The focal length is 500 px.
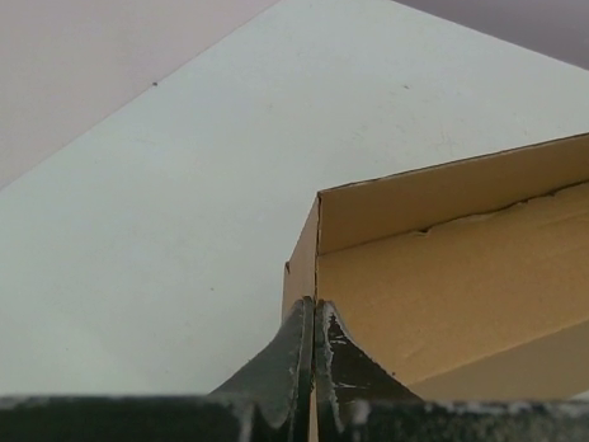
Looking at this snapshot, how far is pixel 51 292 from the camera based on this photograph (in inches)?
15.81

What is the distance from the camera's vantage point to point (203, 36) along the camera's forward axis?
617 millimetres

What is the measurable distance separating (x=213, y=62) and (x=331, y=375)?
0.575 meters

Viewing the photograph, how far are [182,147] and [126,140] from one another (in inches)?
2.34

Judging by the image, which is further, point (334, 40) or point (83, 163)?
point (334, 40)

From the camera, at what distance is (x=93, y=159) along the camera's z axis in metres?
0.502

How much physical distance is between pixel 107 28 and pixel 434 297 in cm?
43.1

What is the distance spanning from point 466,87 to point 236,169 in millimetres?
297

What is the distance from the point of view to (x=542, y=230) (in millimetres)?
245

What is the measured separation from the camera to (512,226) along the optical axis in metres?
0.246

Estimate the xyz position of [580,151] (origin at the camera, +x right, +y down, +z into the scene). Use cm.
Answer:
(13.7, -3.3, 23.2)

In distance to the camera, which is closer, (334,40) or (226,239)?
(226,239)

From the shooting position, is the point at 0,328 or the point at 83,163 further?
the point at 83,163

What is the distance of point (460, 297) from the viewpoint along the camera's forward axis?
0.221m

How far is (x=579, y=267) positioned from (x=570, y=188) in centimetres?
5.1

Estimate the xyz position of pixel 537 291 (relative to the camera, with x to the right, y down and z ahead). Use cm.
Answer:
(11.3, 3.3, 22.3)

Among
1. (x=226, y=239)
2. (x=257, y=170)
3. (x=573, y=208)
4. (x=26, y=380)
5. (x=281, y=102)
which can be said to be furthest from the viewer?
(x=281, y=102)

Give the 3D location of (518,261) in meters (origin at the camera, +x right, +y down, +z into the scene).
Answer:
(0.109, 0.019, 0.234)

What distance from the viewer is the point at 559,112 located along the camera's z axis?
55.8 cm

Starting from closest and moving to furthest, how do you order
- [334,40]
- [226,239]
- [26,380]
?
[26,380]
[226,239]
[334,40]

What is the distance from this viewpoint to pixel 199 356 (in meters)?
0.366

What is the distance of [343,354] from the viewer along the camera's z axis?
9.9 cm

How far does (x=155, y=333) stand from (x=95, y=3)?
312 mm
